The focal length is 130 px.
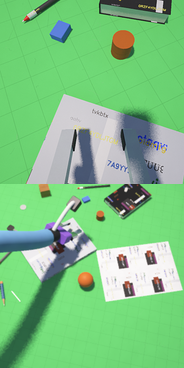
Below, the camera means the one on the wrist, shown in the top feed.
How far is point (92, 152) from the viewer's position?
155mm

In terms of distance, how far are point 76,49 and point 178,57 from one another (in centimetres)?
16.5

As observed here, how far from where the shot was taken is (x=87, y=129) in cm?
16.3

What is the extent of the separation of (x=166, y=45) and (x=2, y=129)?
278mm

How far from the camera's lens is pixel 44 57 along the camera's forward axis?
0.21 meters

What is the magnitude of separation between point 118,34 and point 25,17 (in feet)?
0.54

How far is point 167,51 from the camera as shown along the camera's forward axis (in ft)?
0.66

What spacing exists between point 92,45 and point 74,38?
3.3cm

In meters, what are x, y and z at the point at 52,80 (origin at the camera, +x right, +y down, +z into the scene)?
(-0.061, -0.018, 0.199)

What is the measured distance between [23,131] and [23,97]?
4.7cm

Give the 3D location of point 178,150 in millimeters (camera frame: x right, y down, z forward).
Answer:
(105, 72, 149)

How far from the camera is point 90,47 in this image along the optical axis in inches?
8.30

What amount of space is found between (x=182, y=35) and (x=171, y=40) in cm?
2.2

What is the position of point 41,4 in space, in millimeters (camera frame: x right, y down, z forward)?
(-93, -161, 242)

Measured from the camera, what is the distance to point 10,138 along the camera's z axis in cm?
17.9

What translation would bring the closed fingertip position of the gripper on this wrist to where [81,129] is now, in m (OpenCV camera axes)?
(-0.020, 0.008, 0.040)

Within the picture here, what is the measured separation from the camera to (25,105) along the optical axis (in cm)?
19.1

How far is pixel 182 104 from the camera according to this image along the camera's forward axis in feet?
0.58

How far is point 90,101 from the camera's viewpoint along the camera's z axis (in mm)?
186
